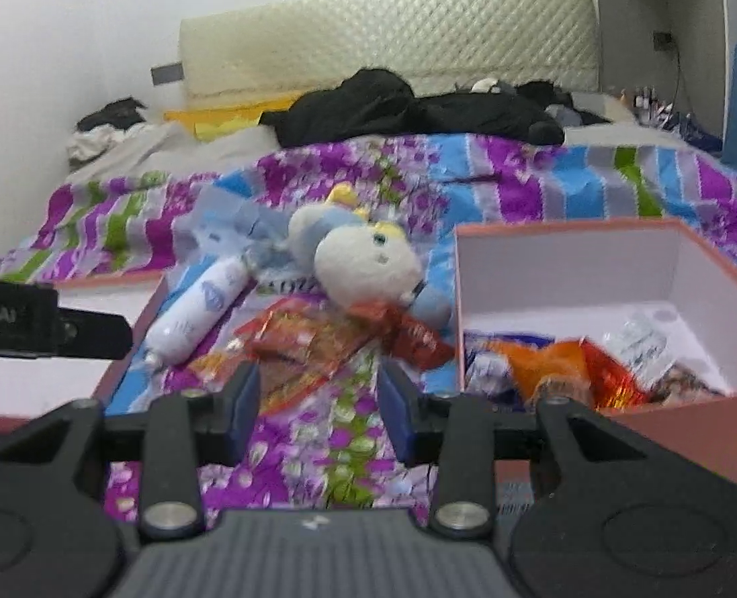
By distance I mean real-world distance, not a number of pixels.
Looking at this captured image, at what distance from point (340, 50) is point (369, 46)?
0.12 meters

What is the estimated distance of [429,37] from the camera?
6.072ft

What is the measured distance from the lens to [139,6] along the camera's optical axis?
1.88m

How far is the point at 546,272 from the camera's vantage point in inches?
23.70

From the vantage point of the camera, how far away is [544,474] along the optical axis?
7.8cm

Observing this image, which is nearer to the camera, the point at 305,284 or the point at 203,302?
the point at 203,302

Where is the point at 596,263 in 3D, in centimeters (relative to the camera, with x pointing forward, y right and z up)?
(58.7, 29.2, 4.0)

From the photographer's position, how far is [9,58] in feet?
4.41

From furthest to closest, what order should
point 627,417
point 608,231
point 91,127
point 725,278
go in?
point 91,127 > point 608,231 > point 725,278 > point 627,417

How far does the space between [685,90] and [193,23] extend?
2244 millimetres

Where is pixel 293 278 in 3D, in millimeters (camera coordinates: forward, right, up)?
(719, -109, 29)

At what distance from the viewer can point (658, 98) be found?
1882mm

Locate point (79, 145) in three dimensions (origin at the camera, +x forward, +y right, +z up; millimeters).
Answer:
(1780, -1216, 634)

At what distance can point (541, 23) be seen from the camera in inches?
69.72

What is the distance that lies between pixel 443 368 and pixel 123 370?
380 mm

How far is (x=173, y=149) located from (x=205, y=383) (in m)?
1.01

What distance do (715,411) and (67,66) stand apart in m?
2.39

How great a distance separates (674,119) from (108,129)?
2446mm

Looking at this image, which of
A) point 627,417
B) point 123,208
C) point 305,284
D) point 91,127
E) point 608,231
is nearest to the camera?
point 627,417

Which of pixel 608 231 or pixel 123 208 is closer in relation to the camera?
pixel 608 231

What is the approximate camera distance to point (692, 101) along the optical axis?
1.72m

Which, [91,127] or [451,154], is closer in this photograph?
[451,154]

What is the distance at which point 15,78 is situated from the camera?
140.5cm
